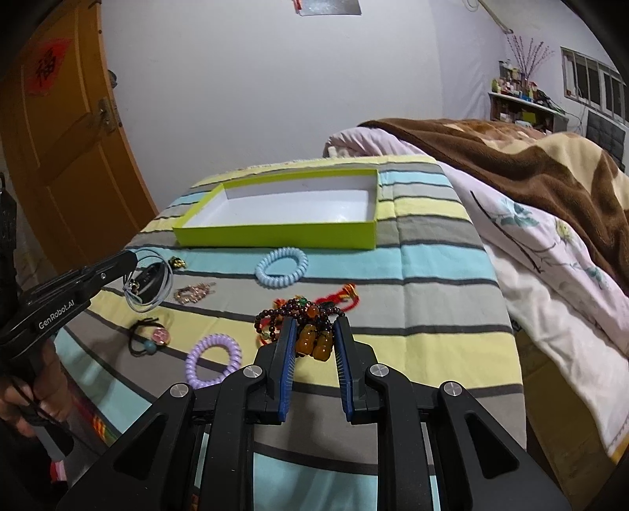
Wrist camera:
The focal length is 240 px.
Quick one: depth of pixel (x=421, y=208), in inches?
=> 11
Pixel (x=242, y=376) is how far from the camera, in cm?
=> 7
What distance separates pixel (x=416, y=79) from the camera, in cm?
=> 119
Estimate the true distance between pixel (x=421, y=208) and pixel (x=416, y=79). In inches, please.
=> 64
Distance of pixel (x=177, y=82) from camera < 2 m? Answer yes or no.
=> Yes
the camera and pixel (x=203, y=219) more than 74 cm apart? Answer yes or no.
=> No
